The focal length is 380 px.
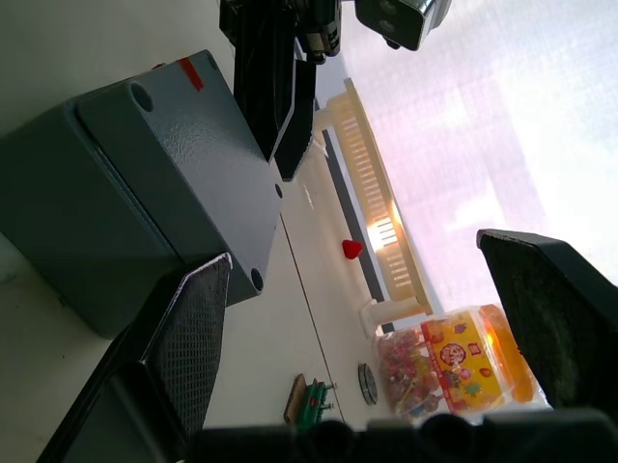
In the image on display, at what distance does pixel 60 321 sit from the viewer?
0.348 ft

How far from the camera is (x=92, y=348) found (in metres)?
0.113

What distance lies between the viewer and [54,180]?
89mm

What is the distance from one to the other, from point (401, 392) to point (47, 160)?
45.2 cm

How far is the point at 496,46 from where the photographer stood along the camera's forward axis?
2.133ft

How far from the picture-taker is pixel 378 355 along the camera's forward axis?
48.9cm

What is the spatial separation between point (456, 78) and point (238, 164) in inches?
26.28

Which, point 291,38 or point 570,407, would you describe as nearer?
point 570,407

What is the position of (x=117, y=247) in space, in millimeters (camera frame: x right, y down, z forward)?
(-53, 4, 99)

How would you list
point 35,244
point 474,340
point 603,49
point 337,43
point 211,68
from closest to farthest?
point 35,244 < point 211,68 < point 337,43 < point 474,340 < point 603,49

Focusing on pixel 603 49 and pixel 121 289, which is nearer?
pixel 121 289

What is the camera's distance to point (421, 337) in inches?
18.57

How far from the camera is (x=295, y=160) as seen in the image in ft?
0.664

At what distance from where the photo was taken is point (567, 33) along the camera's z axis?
62.0 cm

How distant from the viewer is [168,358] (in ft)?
0.209

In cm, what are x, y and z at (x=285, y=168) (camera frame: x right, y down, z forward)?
(-1.5, -3.5, 20.1)

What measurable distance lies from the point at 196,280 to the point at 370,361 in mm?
418

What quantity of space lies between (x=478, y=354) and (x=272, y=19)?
40.8cm

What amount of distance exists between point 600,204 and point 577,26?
30.8cm

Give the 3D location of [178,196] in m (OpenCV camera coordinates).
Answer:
(-0.034, -0.009, 0.094)

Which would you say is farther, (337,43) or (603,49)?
(603,49)

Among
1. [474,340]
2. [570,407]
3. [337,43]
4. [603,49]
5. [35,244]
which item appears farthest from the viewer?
[603,49]

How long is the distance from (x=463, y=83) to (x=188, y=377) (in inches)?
29.10
